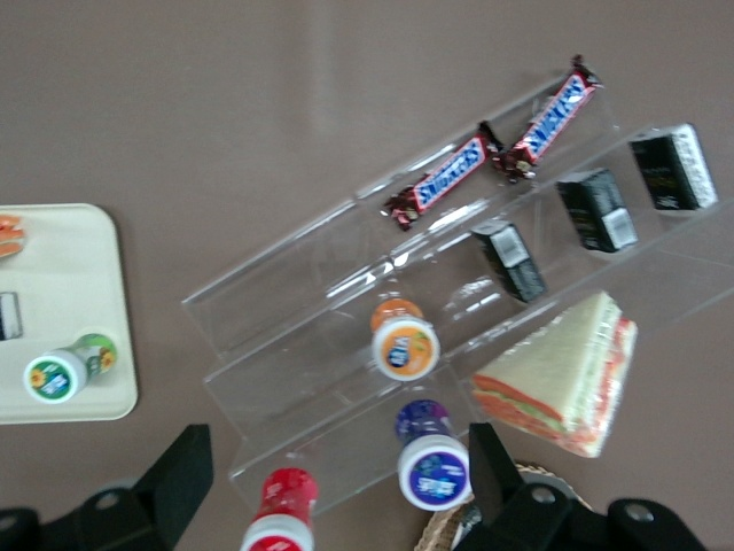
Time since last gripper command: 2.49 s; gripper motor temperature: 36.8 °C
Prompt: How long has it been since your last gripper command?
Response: It has been 2.49 s since my last gripper command.

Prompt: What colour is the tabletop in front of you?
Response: Greyish brown

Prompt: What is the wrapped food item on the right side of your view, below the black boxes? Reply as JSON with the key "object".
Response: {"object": "sandwich"}

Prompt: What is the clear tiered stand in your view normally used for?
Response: It is normally used for displaying and organising items on separate levels.

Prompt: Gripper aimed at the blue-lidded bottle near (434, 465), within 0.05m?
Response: No

